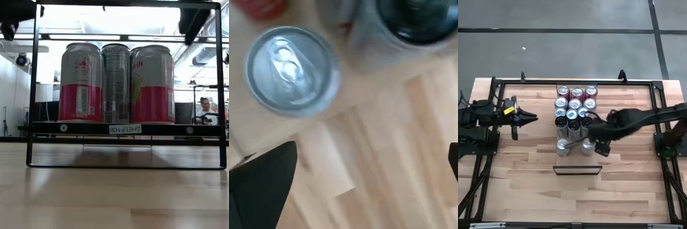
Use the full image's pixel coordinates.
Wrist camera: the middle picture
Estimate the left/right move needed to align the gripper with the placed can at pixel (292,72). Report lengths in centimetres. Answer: 5.3 centimetres left
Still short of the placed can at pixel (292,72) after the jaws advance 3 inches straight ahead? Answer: No
